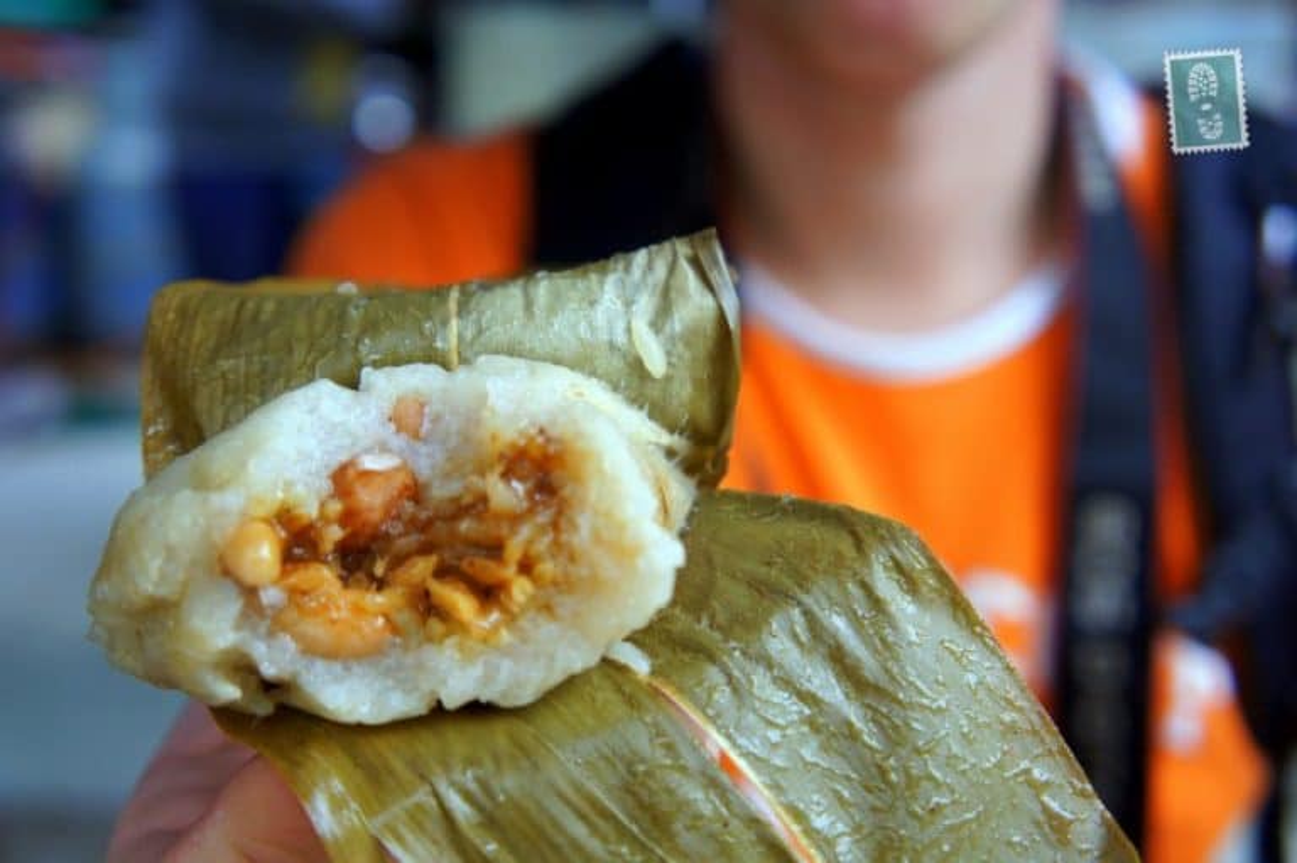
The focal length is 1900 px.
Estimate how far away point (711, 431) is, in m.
0.26
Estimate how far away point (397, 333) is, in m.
0.25
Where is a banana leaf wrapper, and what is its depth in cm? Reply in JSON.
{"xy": [451, 328], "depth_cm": 25.4}
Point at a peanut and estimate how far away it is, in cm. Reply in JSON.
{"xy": [370, 493], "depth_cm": 22.9}
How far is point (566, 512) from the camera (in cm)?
23.2
